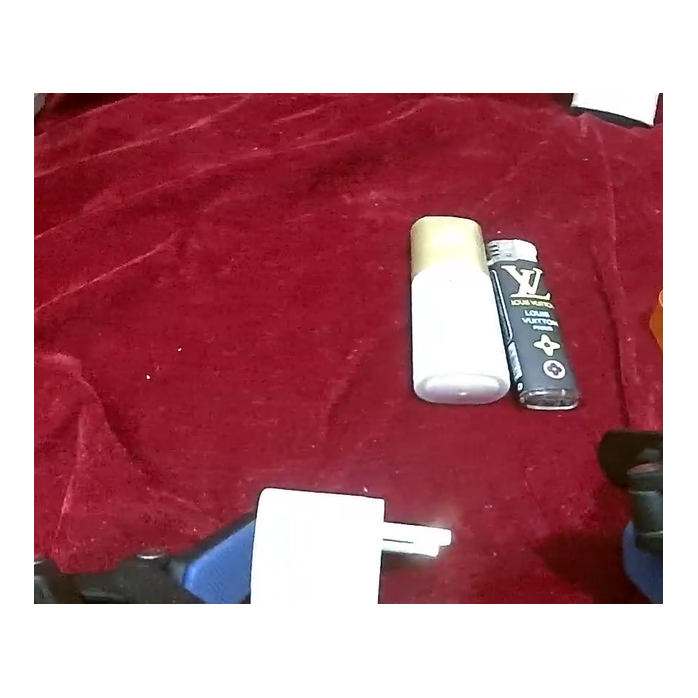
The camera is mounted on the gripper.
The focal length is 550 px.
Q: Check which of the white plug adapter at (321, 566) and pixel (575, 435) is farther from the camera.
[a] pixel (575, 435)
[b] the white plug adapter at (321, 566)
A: a
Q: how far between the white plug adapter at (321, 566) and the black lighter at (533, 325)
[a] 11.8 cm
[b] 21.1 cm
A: a
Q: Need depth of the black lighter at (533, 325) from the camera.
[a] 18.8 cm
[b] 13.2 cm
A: a
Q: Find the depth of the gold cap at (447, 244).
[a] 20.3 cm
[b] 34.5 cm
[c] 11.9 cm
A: a
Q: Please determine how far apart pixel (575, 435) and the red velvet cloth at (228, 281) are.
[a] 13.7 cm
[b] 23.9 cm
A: a
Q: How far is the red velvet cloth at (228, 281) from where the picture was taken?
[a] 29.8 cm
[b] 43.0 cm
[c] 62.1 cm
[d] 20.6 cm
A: d
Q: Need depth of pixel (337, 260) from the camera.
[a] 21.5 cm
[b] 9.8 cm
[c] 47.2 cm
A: a
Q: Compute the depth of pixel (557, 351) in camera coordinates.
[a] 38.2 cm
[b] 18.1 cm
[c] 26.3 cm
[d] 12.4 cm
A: b
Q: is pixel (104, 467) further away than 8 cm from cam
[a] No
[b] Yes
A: b
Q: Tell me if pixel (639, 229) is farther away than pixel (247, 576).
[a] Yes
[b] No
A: a
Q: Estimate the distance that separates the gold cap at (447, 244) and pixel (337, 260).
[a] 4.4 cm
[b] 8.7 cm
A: a
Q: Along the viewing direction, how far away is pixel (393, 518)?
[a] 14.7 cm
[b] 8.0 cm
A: a
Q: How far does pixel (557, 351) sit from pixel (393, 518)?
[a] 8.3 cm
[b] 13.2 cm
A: a
